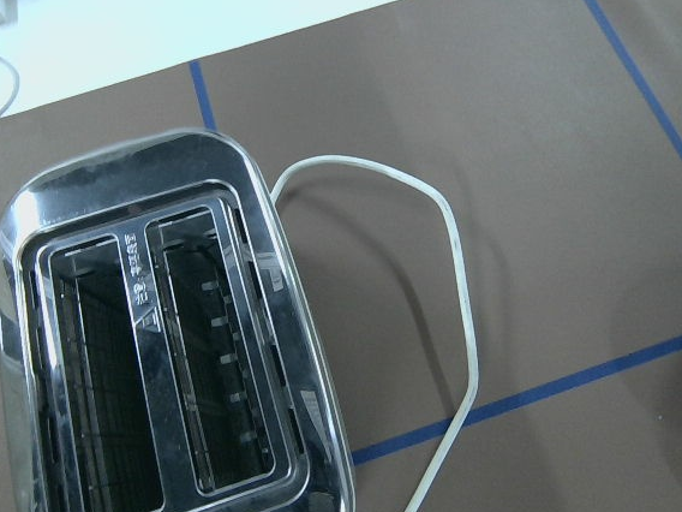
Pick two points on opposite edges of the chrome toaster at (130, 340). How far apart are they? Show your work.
Actual span ≈ 16.1 cm
Endpoints: (1, 353), (312, 323)
Span in the image = √((312 − 1)² + (353 − 323)²) = 312 px
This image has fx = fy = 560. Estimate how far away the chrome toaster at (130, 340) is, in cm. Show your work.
Depth = focal length × actual span ÷ span in the image = 560 × 16.1 ÷ 312 = 28.9 cm
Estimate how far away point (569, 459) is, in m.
0.423
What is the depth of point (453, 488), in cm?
42.0
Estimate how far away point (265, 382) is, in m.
0.274
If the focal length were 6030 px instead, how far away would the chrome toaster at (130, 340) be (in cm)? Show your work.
Depth = focal length × actual span ÷ span in the image = 6030 × 16.1 ÷ 312 = 311.2 cm
